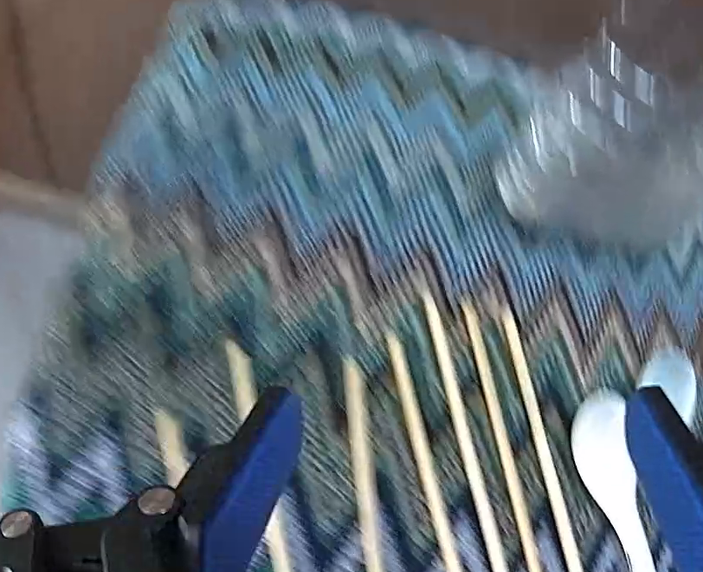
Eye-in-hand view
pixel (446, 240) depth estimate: 29.5 centimeters
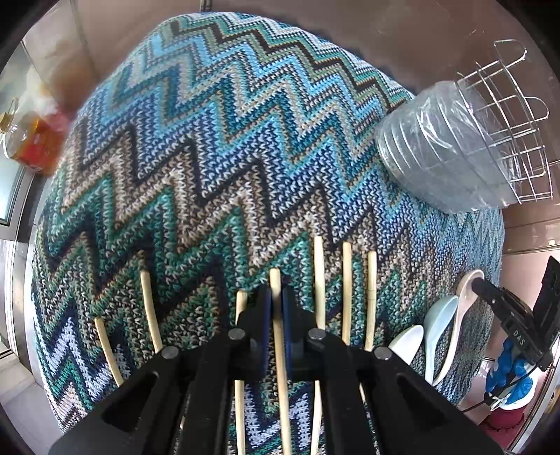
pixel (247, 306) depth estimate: 11.4 centimeters
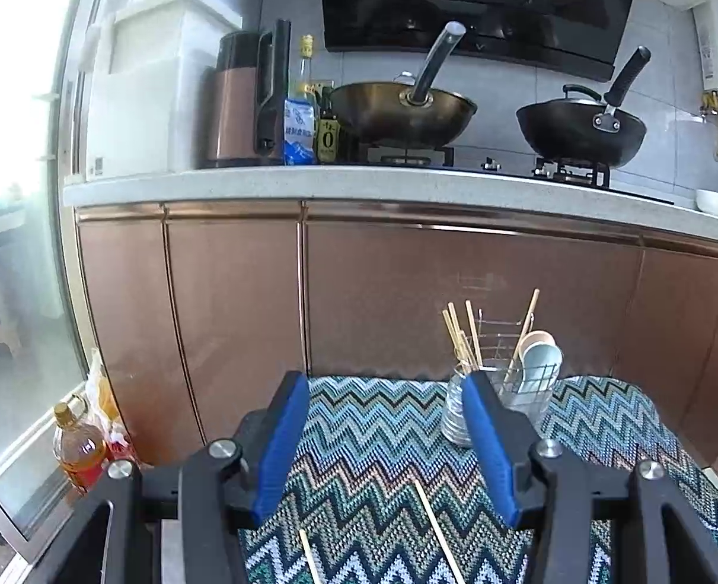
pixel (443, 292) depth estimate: 54.5 centimeters
